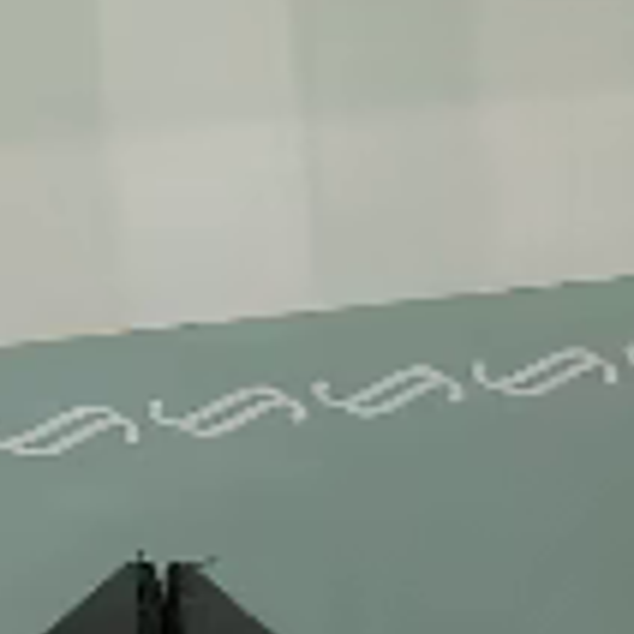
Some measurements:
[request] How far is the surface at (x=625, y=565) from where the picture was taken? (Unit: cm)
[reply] 31.7 cm
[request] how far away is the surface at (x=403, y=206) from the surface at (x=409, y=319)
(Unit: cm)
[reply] 2.3 cm
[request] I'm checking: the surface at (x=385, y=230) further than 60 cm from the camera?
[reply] no
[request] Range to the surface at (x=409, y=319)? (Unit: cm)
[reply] 30.0 cm
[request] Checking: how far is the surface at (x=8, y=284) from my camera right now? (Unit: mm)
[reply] 278 mm
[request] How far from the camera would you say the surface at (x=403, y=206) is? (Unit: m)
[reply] 0.298 m
